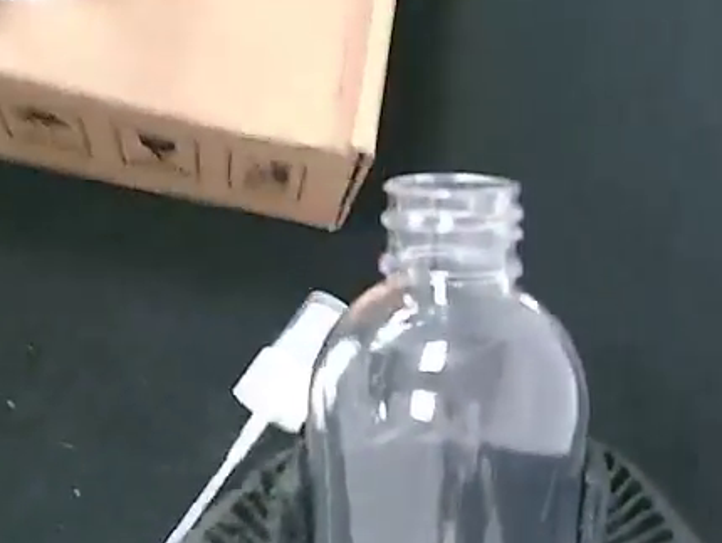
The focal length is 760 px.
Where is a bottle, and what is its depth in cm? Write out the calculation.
Location: (447, 427)
Edges: (309, 472), (581, 472)
Size in pixels = 581 − 309 = 272 px
True size ≈ 5.0 cm
Depth = focal length × true size ÷ size in pixels = 760 × 5.0 ÷ 272 = 14.0 cm
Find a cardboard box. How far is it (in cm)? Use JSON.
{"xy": [224, 86], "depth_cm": 26.2}
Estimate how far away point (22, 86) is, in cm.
19.8
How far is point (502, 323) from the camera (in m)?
0.132
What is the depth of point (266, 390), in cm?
23.6
